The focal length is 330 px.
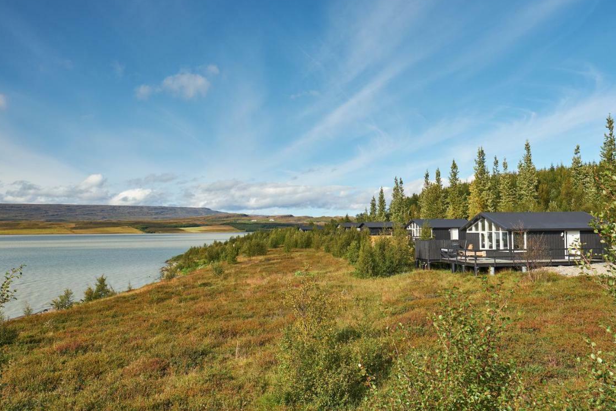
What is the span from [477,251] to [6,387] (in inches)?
1236

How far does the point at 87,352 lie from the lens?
50.0 ft

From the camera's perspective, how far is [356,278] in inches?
1292

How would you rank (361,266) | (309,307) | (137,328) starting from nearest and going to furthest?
(309,307) < (137,328) < (361,266)

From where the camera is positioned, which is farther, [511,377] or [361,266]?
[361,266]

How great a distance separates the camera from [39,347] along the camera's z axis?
16.4 meters

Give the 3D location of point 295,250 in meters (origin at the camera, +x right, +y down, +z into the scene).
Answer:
(-2.76, 10.20, 73.79)

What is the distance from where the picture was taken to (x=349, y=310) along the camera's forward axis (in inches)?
780

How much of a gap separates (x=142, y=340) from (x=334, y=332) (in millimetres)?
10591

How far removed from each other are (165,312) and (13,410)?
18.2m

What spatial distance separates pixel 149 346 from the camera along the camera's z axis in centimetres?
1594

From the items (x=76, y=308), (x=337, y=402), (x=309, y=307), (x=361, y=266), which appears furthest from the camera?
(x=361, y=266)

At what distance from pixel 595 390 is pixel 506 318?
3.81 ft

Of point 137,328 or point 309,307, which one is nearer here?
point 309,307

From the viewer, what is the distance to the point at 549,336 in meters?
13.3

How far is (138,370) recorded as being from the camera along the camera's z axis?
12904mm

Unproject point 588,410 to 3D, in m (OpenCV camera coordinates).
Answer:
(3.20, 2.34, 3.76)

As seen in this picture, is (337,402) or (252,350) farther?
(252,350)

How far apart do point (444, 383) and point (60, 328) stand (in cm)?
2342

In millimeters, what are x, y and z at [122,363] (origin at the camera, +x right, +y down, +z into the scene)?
(-7945, 6792, 13871)

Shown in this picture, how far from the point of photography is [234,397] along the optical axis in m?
10.3

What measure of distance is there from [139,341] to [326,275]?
22169mm

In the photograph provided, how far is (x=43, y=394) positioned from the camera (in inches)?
425
